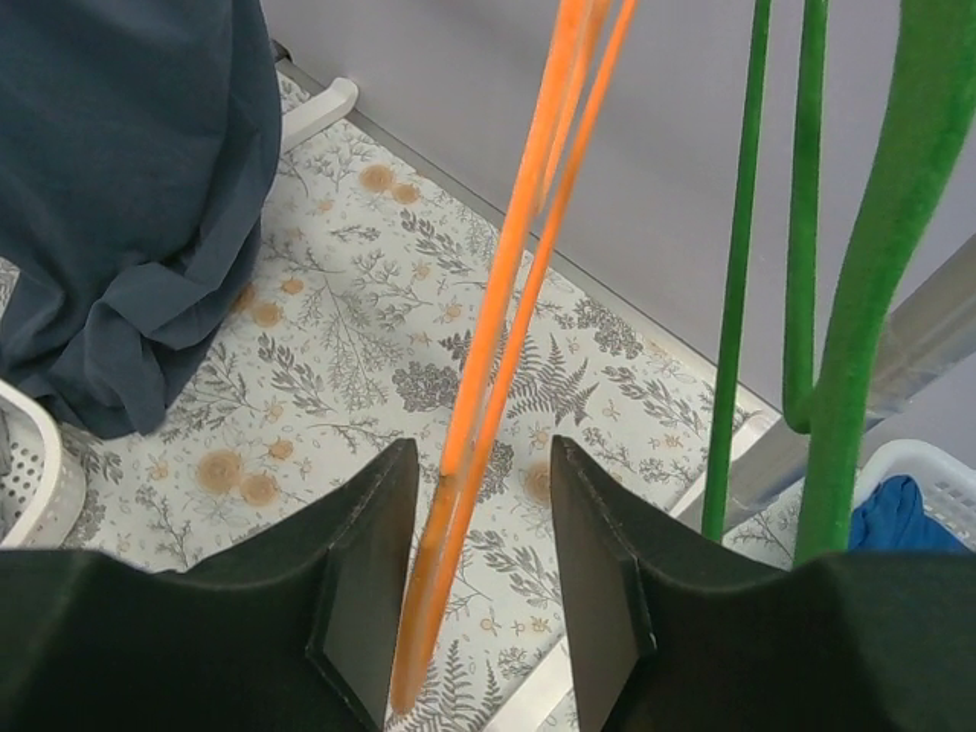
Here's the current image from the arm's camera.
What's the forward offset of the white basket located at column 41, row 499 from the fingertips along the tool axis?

In the gripper's forward direction, the gap from the tips to the white basket located at column 41, row 499 measures 12.0 cm.

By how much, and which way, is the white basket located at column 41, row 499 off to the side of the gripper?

Measured left/right from the fingertips, the white basket located at column 41, row 499 sits 31.8 cm left.

